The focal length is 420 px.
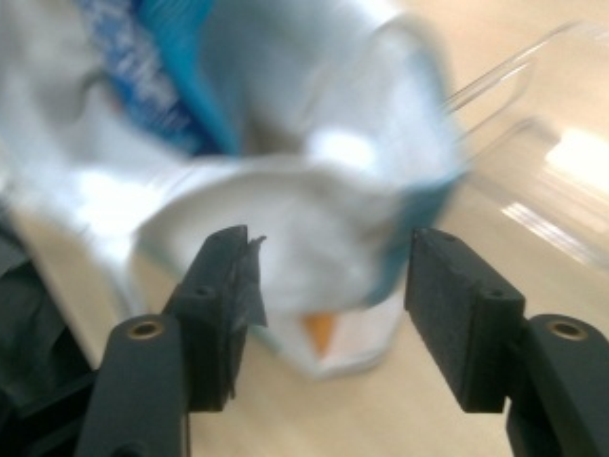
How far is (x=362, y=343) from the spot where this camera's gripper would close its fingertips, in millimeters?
133

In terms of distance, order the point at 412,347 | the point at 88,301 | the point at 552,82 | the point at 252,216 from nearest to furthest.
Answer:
the point at 252,216 < the point at 412,347 < the point at 88,301 < the point at 552,82

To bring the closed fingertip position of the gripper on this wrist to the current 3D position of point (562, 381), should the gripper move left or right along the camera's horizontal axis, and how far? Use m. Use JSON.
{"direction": "right", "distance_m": 0.031}

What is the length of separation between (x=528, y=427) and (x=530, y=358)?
0.038ft

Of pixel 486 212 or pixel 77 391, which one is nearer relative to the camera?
pixel 77 391

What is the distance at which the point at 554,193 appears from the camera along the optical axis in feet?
0.974

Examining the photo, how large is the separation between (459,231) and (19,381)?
14.63 inches

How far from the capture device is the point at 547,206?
291 millimetres

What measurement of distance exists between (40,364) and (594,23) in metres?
0.602

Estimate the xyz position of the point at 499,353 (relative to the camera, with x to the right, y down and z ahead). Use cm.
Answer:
(3.5, 2.2, 7.4)

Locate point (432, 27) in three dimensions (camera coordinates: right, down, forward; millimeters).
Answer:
(135, -211, 438)

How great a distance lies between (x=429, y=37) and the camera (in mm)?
428

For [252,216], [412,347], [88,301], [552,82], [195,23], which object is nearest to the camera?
[252,216]

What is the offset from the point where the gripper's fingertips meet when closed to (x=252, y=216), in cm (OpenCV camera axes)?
(-2.4, -1.1, 3.6)

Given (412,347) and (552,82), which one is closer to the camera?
(412,347)

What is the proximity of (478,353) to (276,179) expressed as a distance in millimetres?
82

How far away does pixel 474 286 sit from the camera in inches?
2.97

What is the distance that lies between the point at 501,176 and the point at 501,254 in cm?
7.0

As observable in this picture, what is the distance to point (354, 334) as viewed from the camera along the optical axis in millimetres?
231

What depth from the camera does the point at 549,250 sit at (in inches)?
10.67

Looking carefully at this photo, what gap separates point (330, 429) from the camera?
22.1 centimetres

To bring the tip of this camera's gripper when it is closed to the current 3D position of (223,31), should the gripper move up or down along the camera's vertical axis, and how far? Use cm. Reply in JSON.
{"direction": "up", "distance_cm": 9.1}

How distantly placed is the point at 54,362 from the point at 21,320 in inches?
2.25

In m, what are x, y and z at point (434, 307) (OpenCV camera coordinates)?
(0.028, 0.017, 0.090)

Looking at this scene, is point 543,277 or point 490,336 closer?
point 490,336

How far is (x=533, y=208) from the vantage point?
29.1cm

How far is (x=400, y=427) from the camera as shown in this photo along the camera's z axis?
0.219 m
